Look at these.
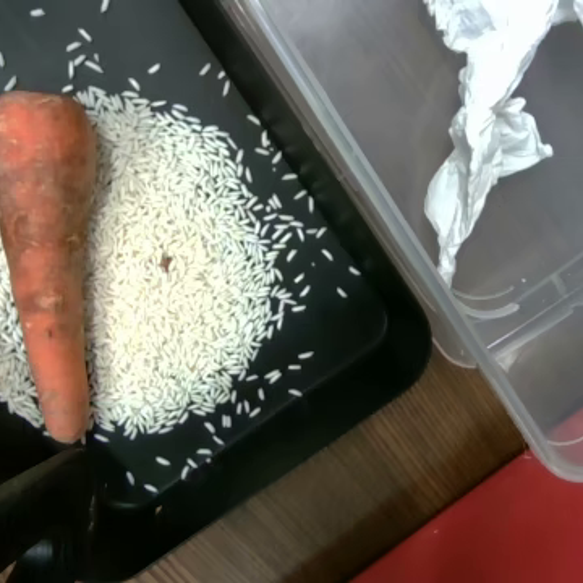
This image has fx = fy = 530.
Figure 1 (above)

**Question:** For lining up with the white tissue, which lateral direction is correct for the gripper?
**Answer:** Right.

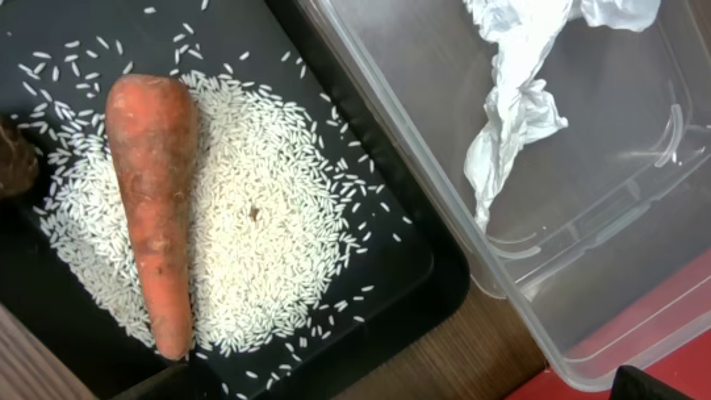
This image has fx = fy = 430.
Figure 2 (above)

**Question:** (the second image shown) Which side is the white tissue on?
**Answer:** Right.

